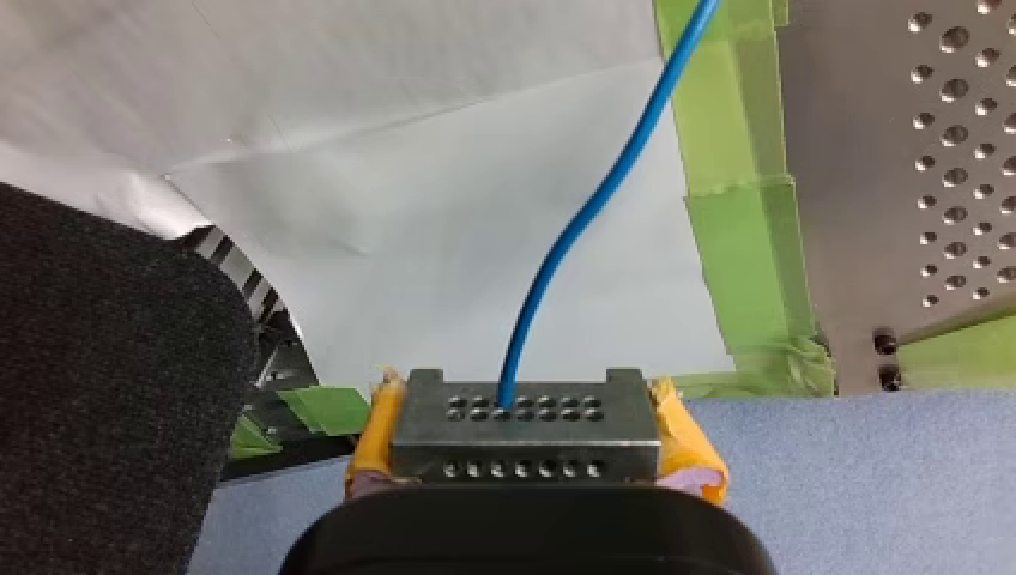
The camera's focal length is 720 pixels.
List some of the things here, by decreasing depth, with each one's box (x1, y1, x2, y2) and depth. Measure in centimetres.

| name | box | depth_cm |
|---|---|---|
| green tape | [230, 414, 283, 460] | 53.7 |
| green tape | [278, 386, 369, 436] | 50.4 |
| black fabric chair | [0, 184, 256, 575] | 37.4 |
| green tape | [899, 316, 1016, 388] | 34.6 |
| green tape | [657, 0, 834, 398] | 27.6 |
| perforated metal plate | [781, 0, 1016, 393] | 26.7 |

